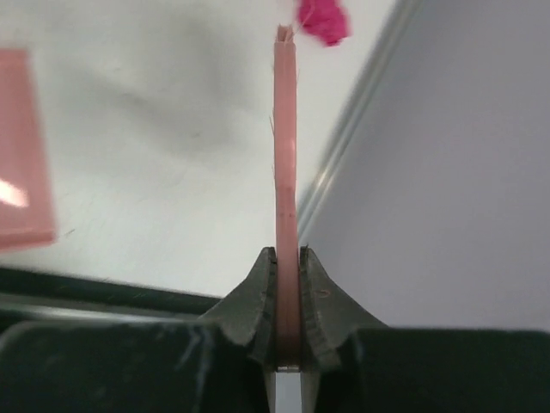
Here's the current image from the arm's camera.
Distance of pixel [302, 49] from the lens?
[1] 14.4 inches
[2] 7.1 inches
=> [1] 14.4 inches
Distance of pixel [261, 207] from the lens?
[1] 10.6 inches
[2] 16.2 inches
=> [2] 16.2 inches
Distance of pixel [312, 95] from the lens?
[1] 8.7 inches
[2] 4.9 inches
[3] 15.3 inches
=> [3] 15.3 inches
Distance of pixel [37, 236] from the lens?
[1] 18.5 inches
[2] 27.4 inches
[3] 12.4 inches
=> [3] 12.4 inches
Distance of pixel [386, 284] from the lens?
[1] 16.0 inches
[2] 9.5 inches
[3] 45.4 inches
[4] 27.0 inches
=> [1] 16.0 inches
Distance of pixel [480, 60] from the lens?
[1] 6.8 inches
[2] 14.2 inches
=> [2] 14.2 inches
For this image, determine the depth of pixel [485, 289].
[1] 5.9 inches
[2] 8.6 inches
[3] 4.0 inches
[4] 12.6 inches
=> [4] 12.6 inches
